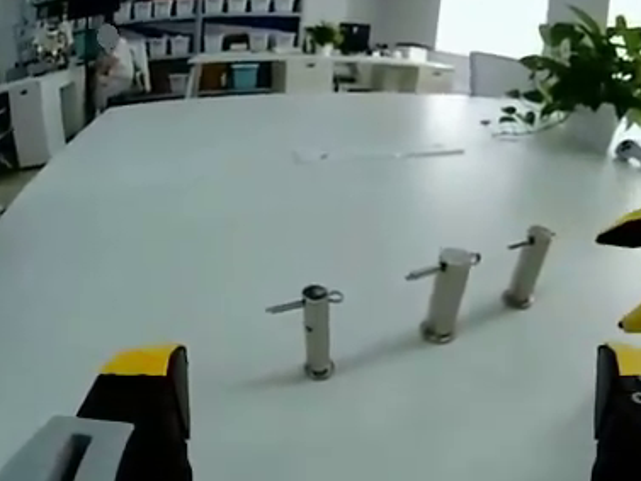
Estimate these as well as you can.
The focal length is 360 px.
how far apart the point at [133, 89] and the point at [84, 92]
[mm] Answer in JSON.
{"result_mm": 715}
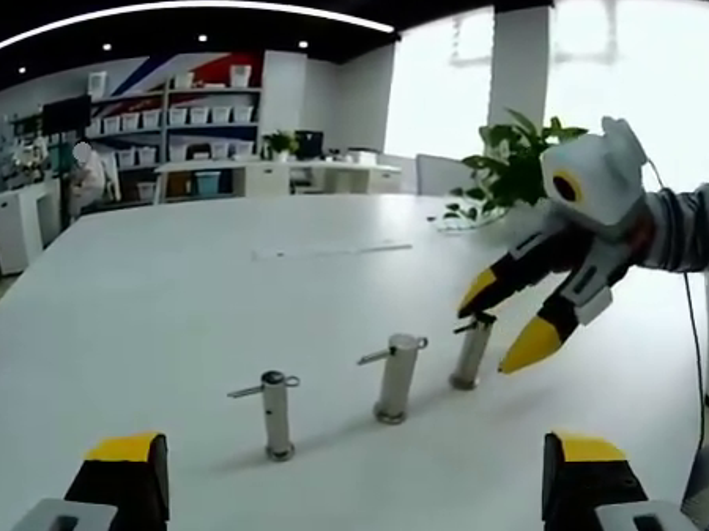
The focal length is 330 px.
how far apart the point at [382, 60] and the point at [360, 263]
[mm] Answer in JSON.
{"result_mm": 5098}
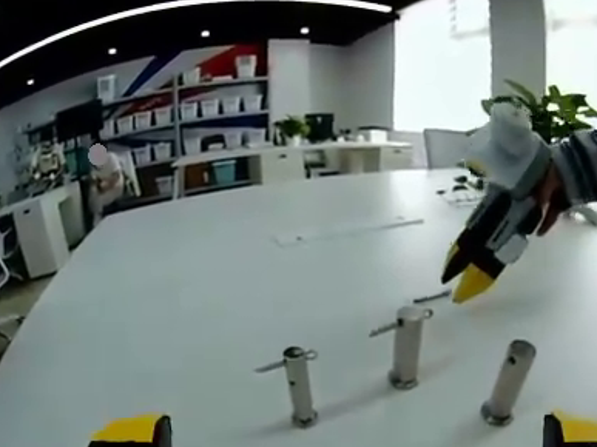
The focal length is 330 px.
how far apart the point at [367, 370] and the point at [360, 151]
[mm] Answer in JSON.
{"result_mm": 3621}
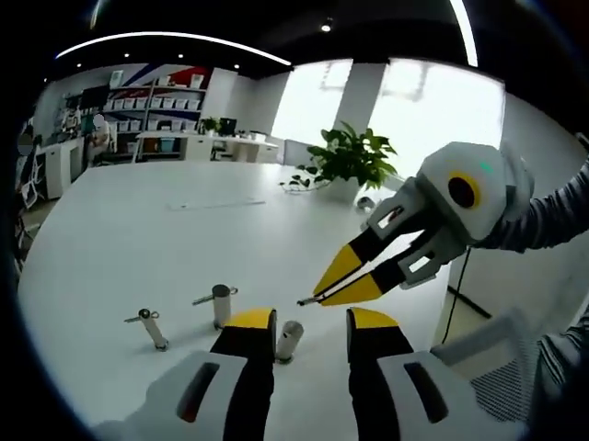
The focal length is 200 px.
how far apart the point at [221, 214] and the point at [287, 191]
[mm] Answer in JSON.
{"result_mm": 374}
